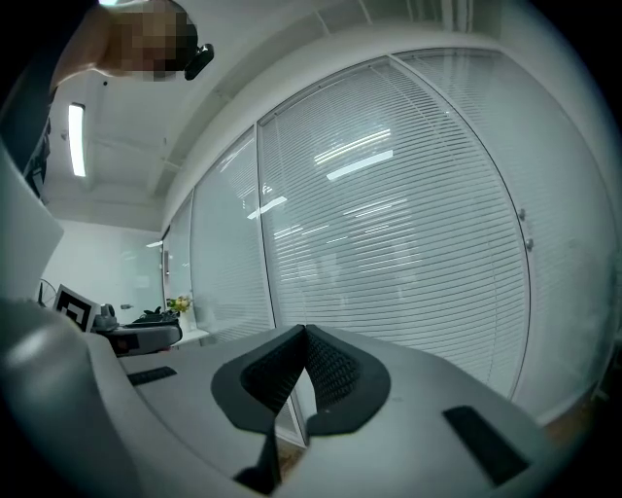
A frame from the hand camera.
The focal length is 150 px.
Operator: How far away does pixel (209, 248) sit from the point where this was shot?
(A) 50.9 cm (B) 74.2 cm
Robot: (B) 74.2 cm
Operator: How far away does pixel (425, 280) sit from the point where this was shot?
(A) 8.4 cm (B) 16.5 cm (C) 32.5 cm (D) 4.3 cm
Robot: (C) 32.5 cm
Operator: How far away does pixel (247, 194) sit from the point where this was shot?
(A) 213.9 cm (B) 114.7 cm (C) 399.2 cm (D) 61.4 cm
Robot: (D) 61.4 cm
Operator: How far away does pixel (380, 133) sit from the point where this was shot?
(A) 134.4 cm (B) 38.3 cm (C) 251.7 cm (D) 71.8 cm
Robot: (B) 38.3 cm
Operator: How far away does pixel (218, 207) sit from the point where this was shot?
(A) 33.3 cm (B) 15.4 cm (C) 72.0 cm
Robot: (C) 72.0 cm
